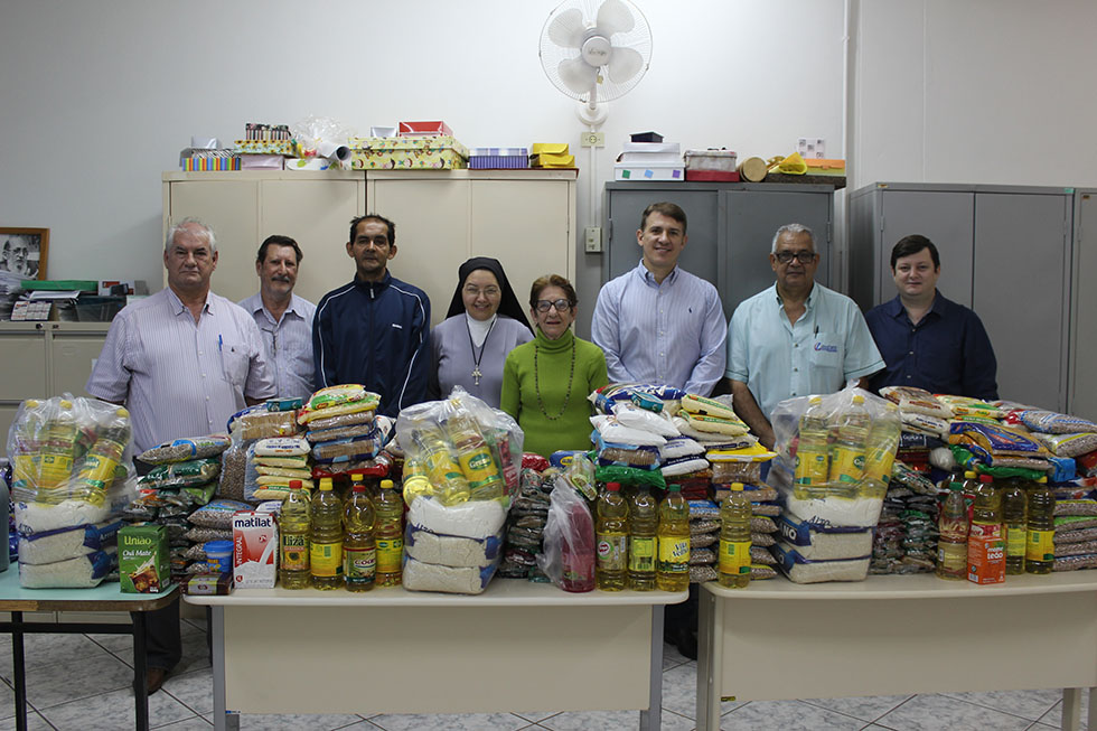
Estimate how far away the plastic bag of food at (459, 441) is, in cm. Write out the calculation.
Edge pixels: (396, 438), (523, 438)
True size: about 31.9 cm
Size in the image = 523 - 396 = 127 px
Focal length: about 730 px
Distance = focal length * true size / size in the image = 730 * 31.9 / 127 = 183.4 cm
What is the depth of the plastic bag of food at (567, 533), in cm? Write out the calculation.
Edge pixels: (563, 474), (563, 590)
True size: about 28.7 cm
Size in the image = 590 - 474 = 116 px
Distance = focal length * true size / size in the image = 730 * 28.7 / 116 = 180.6 cm
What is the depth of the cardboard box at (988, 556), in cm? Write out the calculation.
Edge pixels: (985, 523), (985, 584)
True size: about 15.7 cm
Size in the image = 584 - 523 = 61 px
Distance = focal length * true size / size in the image = 730 * 15.7 / 61 = 187.9 cm
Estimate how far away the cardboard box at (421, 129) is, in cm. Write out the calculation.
Edge pixels: (397, 129), (451, 129)
True size: about 29.0 cm
Size in the image = 451 - 397 = 54 px
Distance = focal length * true size / size in the image = 730 * 29.0 / 54 = 392.0 cm
